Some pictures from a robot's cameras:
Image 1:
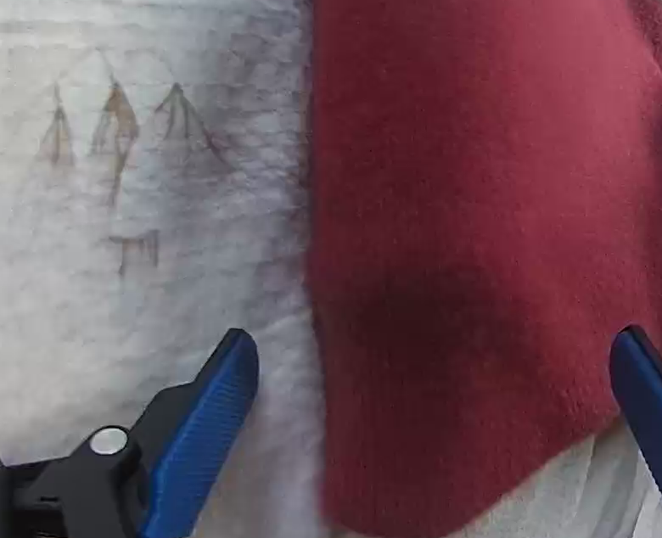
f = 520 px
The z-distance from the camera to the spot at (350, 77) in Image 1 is 0.130 metres.
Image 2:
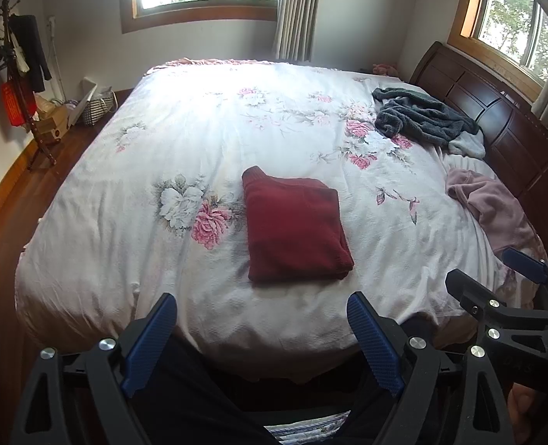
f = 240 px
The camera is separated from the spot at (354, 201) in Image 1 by 0.131 metres.
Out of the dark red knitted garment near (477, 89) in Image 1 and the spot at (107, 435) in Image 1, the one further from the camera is the dark red knitted garment near (477, 89) in Image 1.
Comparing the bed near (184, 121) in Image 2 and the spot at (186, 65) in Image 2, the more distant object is the spot at (186, 65) in Image 2.
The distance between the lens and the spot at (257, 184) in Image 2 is 0.608 metres.
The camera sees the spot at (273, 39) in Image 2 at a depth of 1.652 metres.
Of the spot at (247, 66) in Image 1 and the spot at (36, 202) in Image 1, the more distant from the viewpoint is the spot at (247, 66) in Image 1.
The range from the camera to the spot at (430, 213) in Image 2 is 0.687 metres.
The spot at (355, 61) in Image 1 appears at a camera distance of 0.129 metres.
